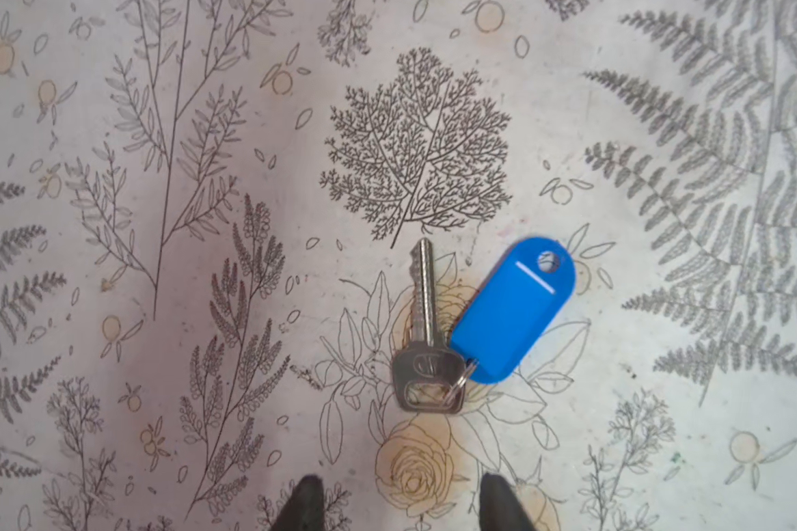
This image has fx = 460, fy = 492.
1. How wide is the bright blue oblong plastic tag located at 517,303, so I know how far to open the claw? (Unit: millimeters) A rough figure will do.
It's about 22 millimeters across.
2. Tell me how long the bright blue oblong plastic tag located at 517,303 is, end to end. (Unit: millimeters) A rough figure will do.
It measures roughly 43 millimeters.
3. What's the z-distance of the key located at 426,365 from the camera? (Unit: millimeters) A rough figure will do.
I'd say 149 millimeters.
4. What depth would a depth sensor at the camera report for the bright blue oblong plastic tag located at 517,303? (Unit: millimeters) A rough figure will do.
Approximately 144 millimeters.
